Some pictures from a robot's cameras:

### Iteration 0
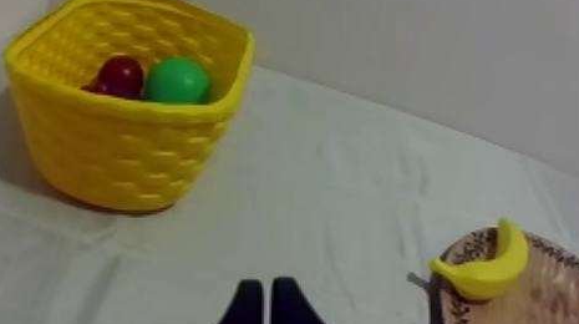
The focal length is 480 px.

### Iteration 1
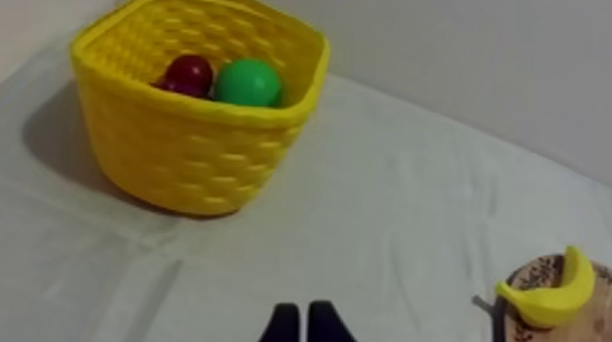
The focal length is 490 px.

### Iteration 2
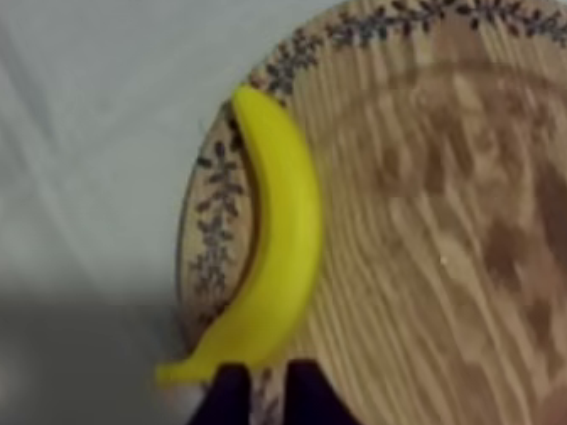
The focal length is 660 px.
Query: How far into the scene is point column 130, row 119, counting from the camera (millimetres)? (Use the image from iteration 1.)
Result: 307 millimetres
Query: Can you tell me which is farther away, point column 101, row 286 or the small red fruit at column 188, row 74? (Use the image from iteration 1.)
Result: the small red fruit at column 188, row 74
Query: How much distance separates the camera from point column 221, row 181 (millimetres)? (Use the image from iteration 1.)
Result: 345 millimetres
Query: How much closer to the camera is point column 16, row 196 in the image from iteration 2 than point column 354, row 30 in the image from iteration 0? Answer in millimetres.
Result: 257 millimetres
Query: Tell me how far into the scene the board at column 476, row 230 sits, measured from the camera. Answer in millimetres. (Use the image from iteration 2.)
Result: 361 millimetres
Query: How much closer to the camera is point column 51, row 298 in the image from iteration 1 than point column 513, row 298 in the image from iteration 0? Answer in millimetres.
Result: 122 millimetres
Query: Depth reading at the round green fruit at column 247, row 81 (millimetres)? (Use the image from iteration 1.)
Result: 431 millimetres
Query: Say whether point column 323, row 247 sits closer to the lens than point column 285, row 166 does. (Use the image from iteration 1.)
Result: yes
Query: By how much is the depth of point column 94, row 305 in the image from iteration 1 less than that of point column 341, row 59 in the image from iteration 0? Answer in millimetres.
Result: 359 millimetres
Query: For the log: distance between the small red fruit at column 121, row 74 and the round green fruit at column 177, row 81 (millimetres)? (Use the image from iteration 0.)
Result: 63 millimetres
